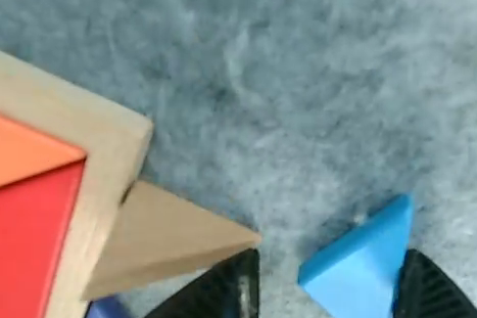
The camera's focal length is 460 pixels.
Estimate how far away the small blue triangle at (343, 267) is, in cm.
11.3
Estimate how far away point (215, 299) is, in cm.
10.2
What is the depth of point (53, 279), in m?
0.118
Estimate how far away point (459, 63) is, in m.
0.095
